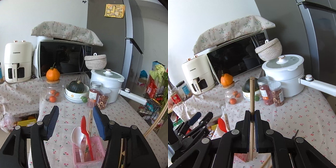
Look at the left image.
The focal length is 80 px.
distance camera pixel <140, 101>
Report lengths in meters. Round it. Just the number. 0.40
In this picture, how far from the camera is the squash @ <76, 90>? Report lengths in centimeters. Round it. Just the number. 46
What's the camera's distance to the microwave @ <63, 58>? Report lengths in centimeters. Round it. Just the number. 55
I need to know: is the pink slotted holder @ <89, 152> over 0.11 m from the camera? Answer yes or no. yes
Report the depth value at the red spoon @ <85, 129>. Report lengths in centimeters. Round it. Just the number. 16
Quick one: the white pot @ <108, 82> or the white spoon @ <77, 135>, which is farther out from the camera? white pot
